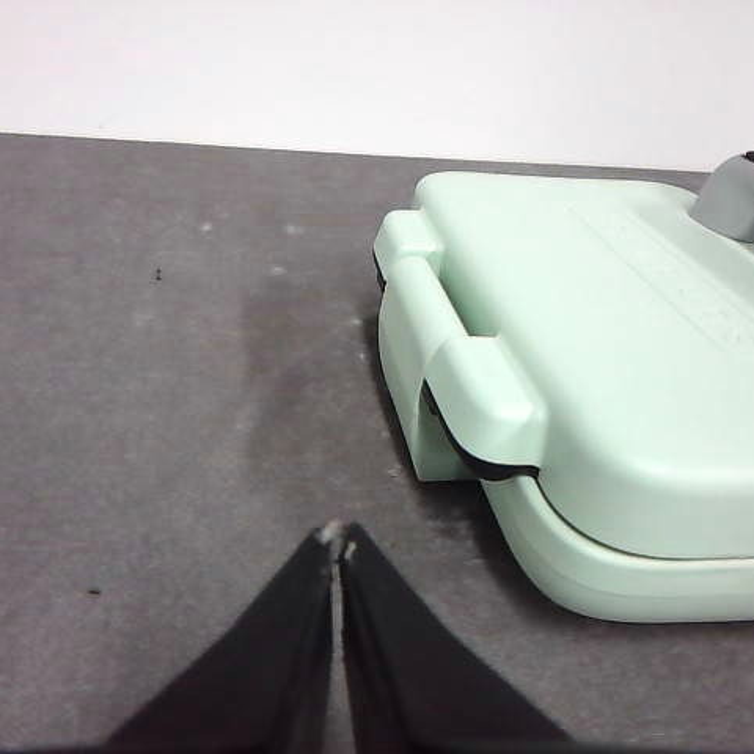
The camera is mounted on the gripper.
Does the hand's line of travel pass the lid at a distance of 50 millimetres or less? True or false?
False
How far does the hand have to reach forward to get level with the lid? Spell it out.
One hundred twenty-five millimetres
